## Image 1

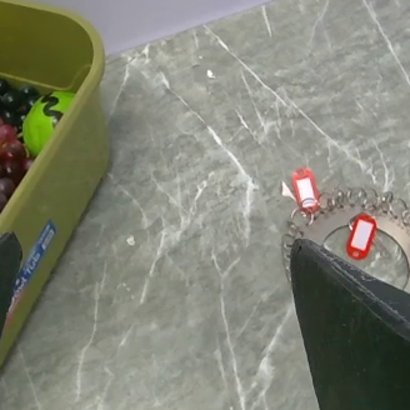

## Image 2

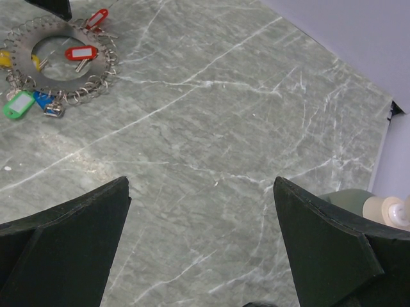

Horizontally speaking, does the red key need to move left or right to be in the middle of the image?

Right

